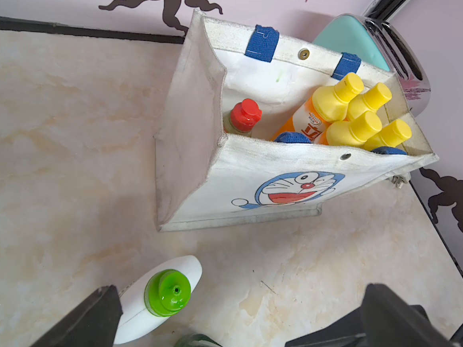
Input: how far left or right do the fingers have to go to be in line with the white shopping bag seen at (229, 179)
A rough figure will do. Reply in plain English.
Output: From here, 9 mm left.
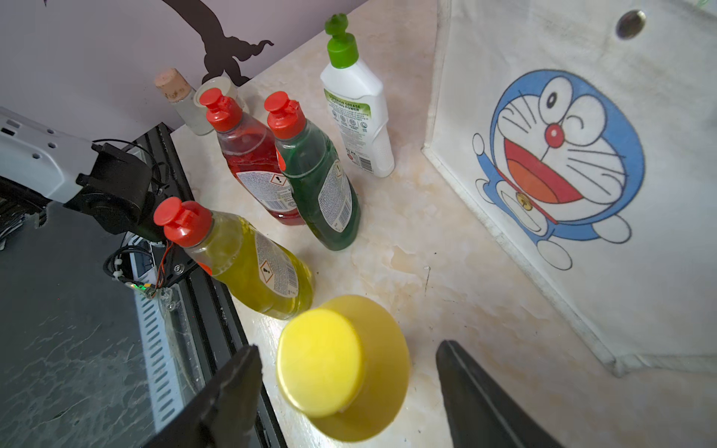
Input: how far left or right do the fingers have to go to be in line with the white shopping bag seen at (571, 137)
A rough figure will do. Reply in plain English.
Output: From here, 151 mm right.
